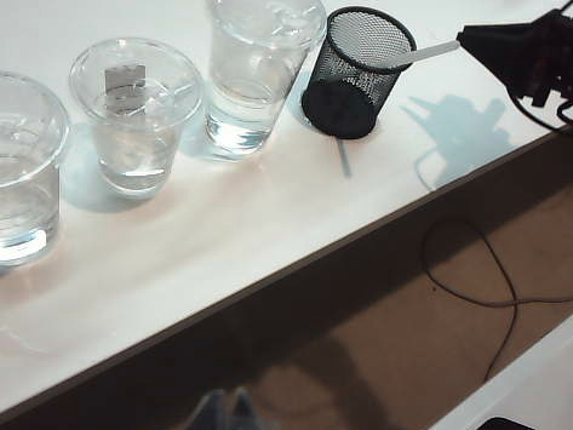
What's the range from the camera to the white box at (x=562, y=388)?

roughly 476 millimeters

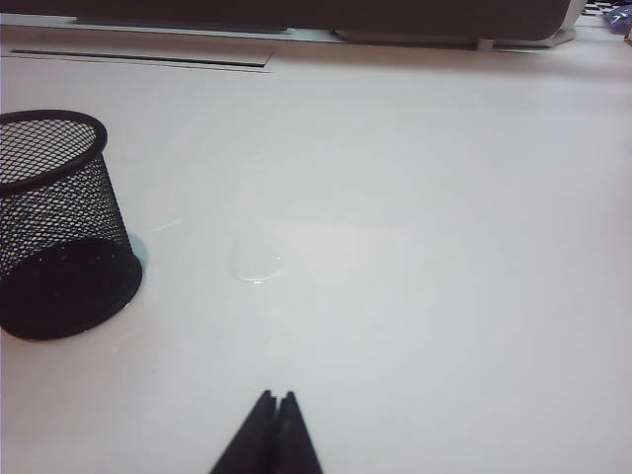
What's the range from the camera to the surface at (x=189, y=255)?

roughly 312 millimeters

